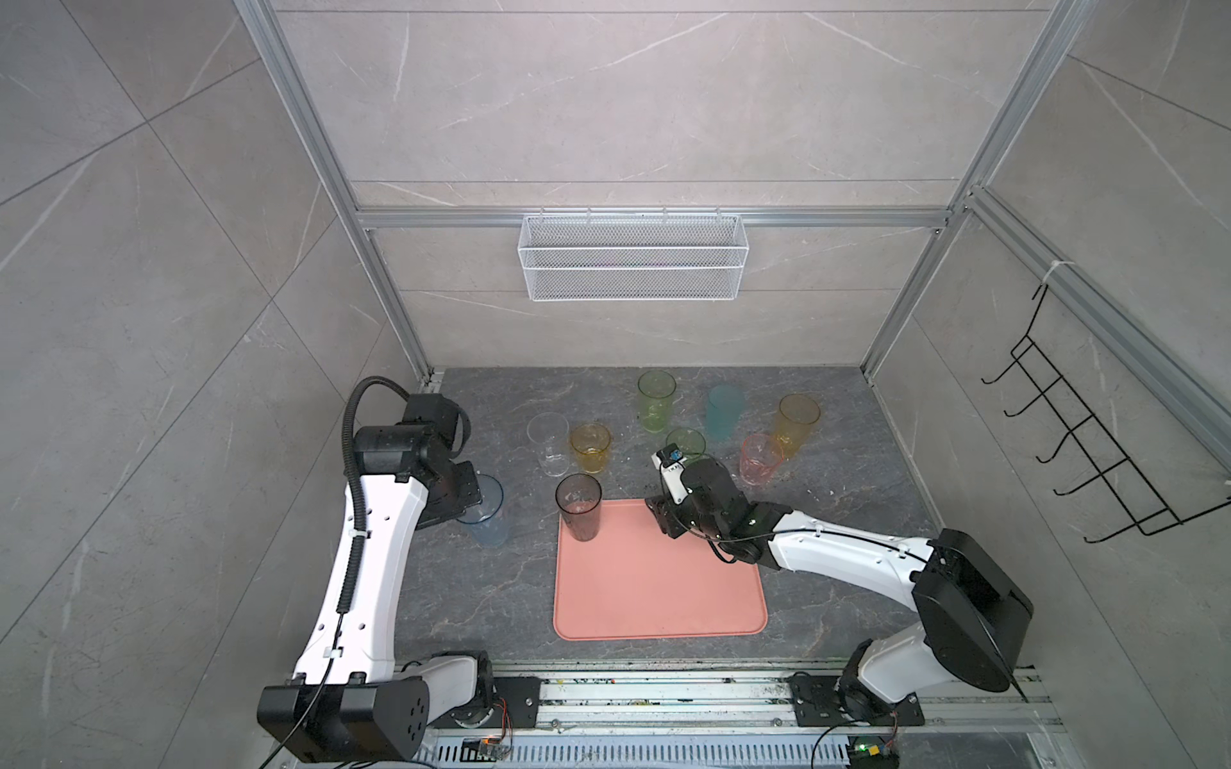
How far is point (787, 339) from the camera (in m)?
1.213
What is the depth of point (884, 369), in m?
1.253
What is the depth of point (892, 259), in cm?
103.9
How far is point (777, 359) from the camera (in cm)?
127.6
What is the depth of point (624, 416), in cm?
114.0
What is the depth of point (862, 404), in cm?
116.9
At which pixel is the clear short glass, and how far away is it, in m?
(548, 431), 1.107 m
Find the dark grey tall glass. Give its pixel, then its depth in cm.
(574, 491), 84.1 cm
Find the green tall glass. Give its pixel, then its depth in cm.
(656, 393), 100.0 cm
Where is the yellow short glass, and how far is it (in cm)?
(591, 446), 107.9 cm
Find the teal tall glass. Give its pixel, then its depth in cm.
(728, 399), 102.1 cm
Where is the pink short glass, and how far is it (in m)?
(760, 460), 1.033 m
